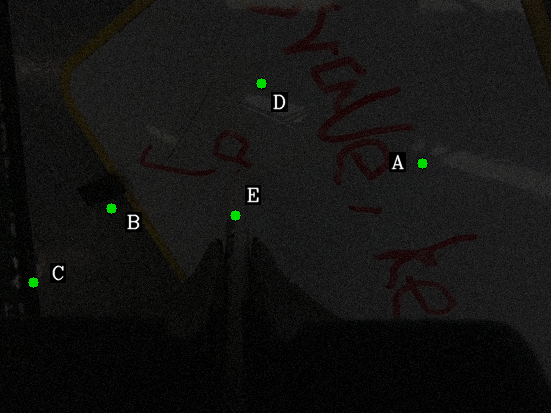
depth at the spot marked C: 22.2cm.
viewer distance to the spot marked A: 17.1cm.
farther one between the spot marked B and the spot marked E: The spot marked B.
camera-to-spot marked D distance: 17.2cm.
